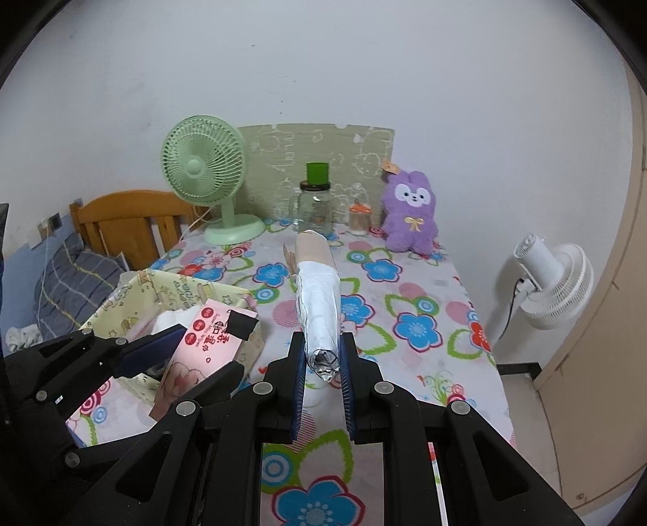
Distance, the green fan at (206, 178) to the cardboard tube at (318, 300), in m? 0.469 m
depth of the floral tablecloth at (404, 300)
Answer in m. 0.422 m
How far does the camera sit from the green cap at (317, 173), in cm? 51.9 cm
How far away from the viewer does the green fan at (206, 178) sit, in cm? 46.1 cm
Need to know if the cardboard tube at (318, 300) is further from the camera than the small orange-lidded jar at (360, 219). no
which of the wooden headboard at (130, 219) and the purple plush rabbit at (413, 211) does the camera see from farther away the wooden headboard
